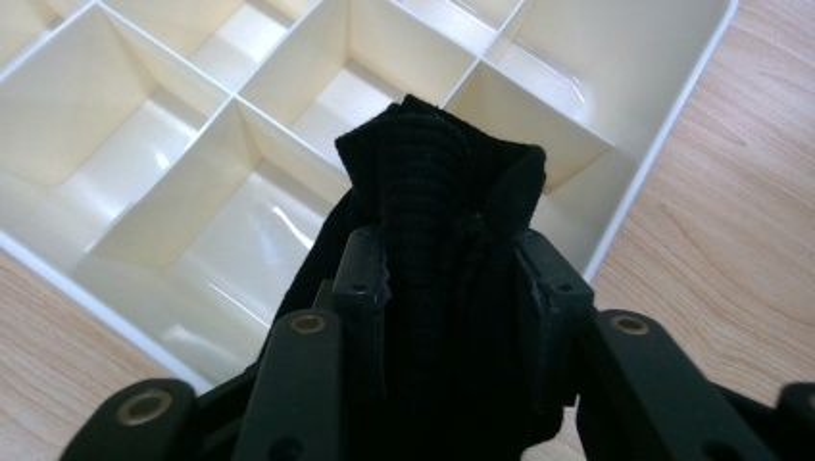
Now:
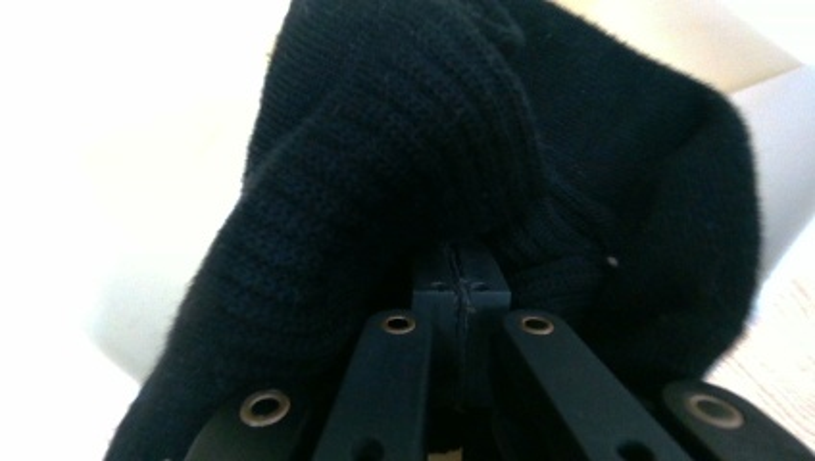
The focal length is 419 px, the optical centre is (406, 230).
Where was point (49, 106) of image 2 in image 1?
[66, 200]
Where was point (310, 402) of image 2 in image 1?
on the gripper
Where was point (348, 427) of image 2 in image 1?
on the gripper
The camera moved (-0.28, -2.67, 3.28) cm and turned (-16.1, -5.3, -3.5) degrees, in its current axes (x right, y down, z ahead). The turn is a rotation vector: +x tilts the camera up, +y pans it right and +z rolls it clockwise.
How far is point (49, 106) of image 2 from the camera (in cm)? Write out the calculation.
Match in image 1: (66, 200)
Lens distortion: small
Without the rotation = (66, 200) rotated by (16.1, 5.3, 3.5) degrees = (112, 62)
Shift in x = 112 - 49 = 63 px
Pixels from centre = 112 - 406 = -294 px
Depth = (focal length * move right - pixels from centre * move ahead) / shift = (419 * (-0.28) - (-294) * 3.28) / 63 = (-117.32 - (-964.32)) / 63 = 847 / 63 = 13.4 cm
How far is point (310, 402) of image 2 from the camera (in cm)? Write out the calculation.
Match in image 1: it moves with the camera, so can't triangulate
Depth by eye ≈ 5.7 cm
